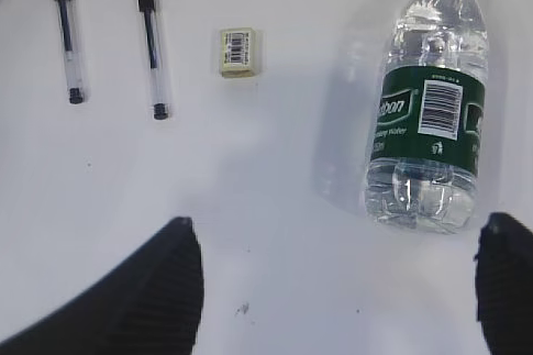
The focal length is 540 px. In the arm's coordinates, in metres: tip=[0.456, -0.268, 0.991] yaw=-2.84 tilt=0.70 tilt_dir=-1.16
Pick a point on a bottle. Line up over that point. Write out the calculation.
Bottle: pixel (422, 170)
Spot straight below the gripper: (361, 250)
Offset right in the picture ≈ 0.034 m
Offset up in the picture ≈ 0.039 m
Picture right, in the arm's axes = (cos(yaw), sin(yaw)) = (cos(-2.84), sin(-2.84)) = (-0.955, -0.297)
Picture up, in the arm's axes = (-sin(yaw), cos(yaw)) = (0.297, -0.955)
Move = offset right × picture right + offset up × picture up = 0.034 × (-0.955, -0.297) + 0.039 × (0.297, -0.955) = (-0.021, -0.047) m
Goal = tip + move = (0.456, -0.268) + (-0.021, -0.047) = (0.435, -0.315) m
Length of the move = √((-0.021)² + (-0.047)²) = 0.051 m
Lined up before the move (within 0.02 m)? 0.051 ≥ 0.02, so no
